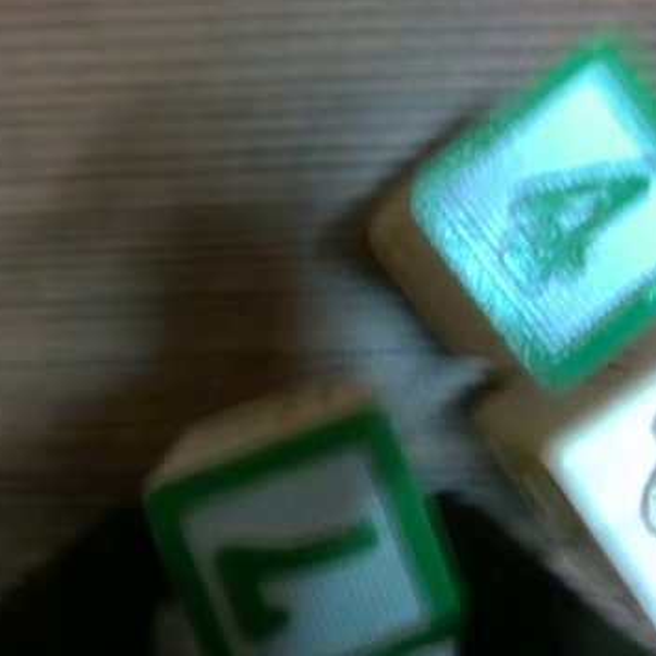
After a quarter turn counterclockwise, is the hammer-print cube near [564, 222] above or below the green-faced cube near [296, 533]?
above
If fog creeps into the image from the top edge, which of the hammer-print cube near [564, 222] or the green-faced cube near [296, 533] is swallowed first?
the hammer-print cube
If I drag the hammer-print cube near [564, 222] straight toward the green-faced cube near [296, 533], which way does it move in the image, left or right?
left
